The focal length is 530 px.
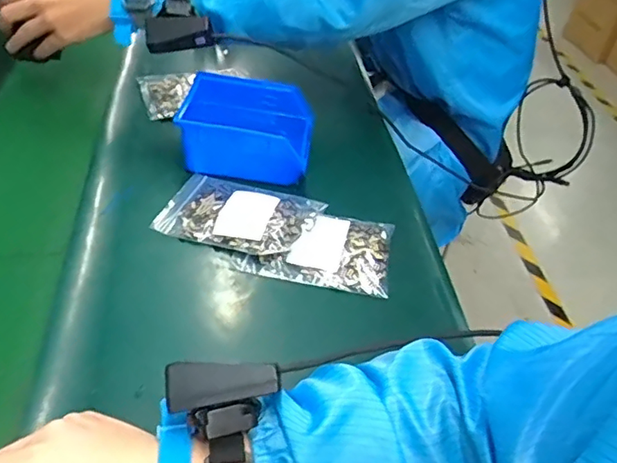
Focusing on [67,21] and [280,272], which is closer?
[280,272]

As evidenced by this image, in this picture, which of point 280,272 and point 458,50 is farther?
point 458,50

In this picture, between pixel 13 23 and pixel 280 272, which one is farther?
pixel 13 23

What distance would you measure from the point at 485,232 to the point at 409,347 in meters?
1.32

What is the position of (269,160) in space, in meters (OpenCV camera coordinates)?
(-0.042, -0.076, 0.571)

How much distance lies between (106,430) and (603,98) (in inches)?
95.28

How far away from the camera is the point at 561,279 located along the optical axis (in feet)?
6.41

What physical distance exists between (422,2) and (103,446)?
2.012ft

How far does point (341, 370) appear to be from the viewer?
35.4 cm

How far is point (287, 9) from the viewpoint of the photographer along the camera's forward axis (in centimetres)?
59.8

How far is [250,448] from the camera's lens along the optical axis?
1.078ft

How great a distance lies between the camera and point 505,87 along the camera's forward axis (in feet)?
2.84

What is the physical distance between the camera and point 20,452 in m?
0.30

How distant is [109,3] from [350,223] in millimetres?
369

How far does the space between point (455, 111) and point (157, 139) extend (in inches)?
18.38

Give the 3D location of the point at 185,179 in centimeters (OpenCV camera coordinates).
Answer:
(-13.5, -5.7, 58.9)

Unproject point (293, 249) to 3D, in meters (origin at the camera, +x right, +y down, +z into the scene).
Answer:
(-0.014, 0.018, 0.515)

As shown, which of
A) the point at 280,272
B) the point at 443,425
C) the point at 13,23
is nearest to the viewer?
the point at 443,425

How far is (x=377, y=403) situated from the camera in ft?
1.09

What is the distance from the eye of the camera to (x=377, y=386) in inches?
13.58

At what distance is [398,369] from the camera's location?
0.35 metres

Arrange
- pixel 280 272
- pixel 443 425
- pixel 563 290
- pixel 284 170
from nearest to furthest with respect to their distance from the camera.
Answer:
1. pixel 443 425
2. pixel 280 272
3. pixel 284 170
4. pixel 563 290

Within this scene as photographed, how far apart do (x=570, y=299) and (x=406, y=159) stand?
1415 millimetres
